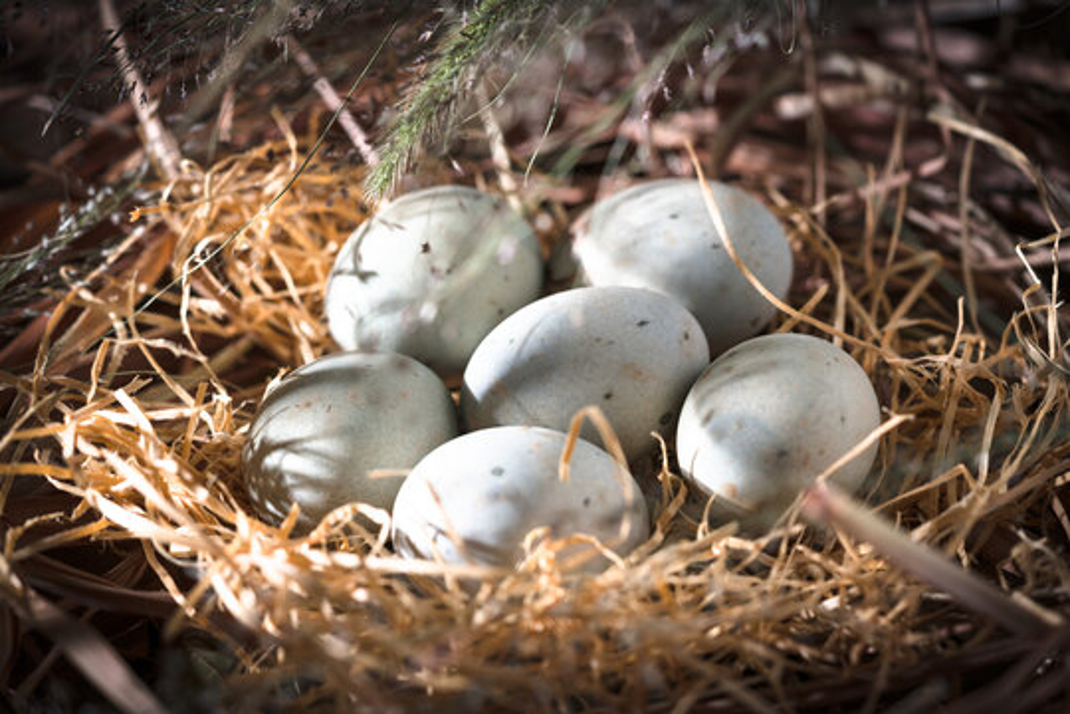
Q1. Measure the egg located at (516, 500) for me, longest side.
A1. 0.061m.

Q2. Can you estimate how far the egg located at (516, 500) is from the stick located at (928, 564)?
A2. 0.104m.

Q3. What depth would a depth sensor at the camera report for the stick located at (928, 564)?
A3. 0.320m.

